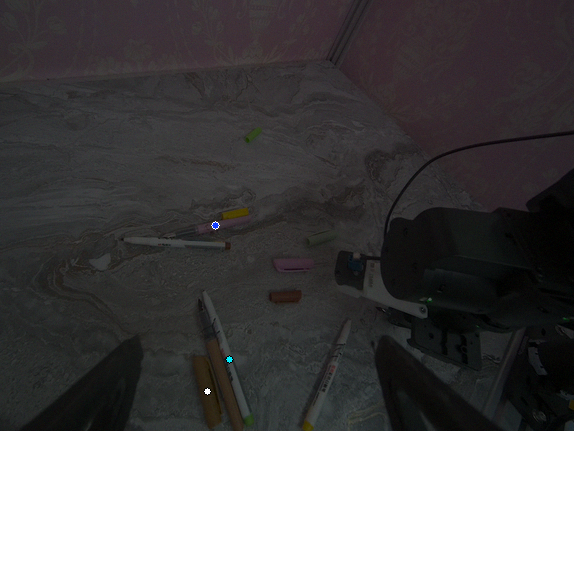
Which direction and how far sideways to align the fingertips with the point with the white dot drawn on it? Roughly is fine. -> left by 48 millimeters
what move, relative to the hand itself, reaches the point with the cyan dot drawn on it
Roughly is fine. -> left by 29 millimeters, down by 157 millimeters, forward by 101 millimeters
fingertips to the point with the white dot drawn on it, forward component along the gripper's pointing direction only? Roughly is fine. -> 76 millimeters
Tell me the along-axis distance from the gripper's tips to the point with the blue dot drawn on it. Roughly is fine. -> 228 millimeters
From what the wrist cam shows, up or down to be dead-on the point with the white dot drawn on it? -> down
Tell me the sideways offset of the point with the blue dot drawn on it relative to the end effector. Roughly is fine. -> left by 55 millimeters
